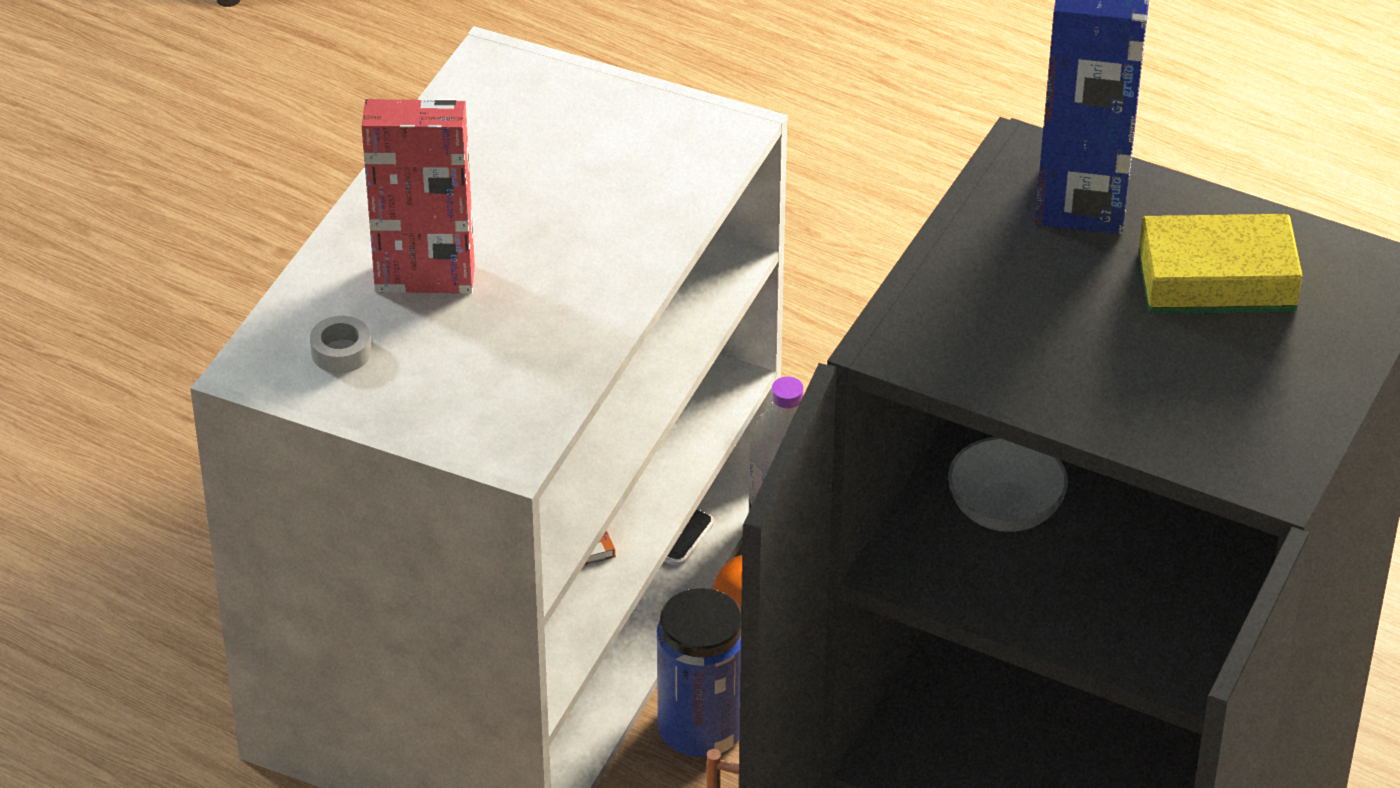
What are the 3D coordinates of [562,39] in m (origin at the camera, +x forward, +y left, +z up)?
(4.137, 0.156, 0.403)

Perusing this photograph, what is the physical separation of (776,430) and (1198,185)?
0.696m

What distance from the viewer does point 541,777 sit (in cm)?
319.4

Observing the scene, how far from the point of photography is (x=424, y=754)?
3245 mm

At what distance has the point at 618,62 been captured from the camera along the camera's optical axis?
410.8 centimetres

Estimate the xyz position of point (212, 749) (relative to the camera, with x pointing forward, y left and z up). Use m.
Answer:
(3.380, 0.452, -0.330)

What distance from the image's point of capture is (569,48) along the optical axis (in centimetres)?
412.5

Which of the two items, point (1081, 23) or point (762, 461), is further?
point (762, 461)

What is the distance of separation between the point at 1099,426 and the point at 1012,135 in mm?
332

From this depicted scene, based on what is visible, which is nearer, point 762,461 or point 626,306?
point 626,306

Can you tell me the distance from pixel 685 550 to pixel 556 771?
0.972 ft

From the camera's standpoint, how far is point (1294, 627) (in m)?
2.688

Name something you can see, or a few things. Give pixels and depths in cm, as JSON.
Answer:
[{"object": "sponge", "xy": [1219, 264], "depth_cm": 273.2}, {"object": "box", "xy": [419, 195], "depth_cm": 304.8}]

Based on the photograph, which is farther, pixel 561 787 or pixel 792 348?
pixel 792 348

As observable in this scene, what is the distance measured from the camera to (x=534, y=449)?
9.810 ft

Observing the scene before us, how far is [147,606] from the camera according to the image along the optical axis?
3509 millimetres

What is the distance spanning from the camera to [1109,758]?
9.993ft

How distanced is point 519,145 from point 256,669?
20.70 inches
